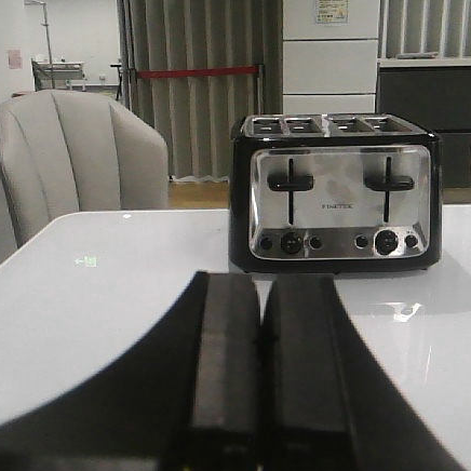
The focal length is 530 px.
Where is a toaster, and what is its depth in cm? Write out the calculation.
Position in the image: (336, 193)
Edges: (230, 193), (441, 193)
Apparent size = 441 - 230 = 211 px
True size ≈ 24.9 cm
Depth = focal length · true size / apparent size = 530 · 24.9 / 211 = 62.5 cm
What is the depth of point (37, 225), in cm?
150.2
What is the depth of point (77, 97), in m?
1.599
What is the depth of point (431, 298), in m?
0.592
